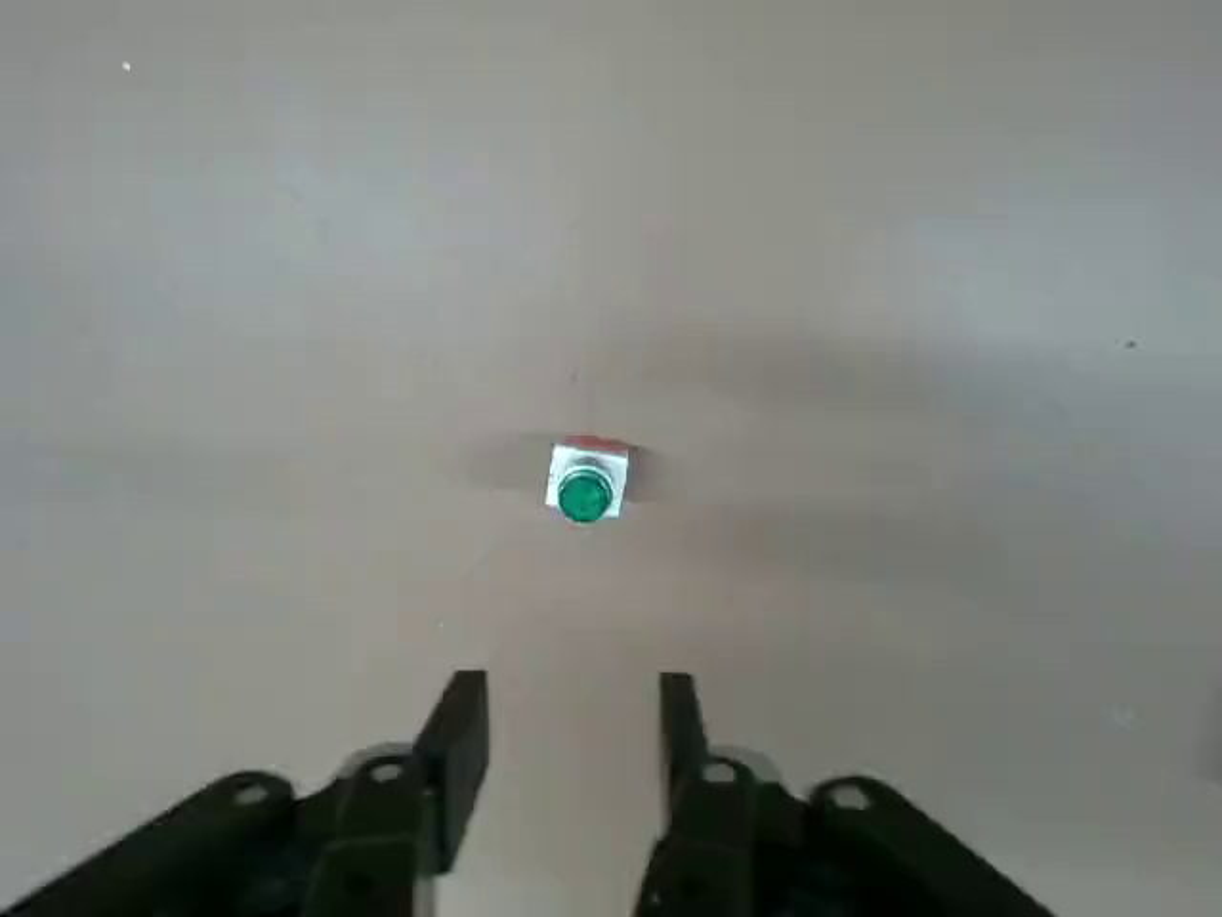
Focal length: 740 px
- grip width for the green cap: 2.4 cm
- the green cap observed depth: 33.3 cm
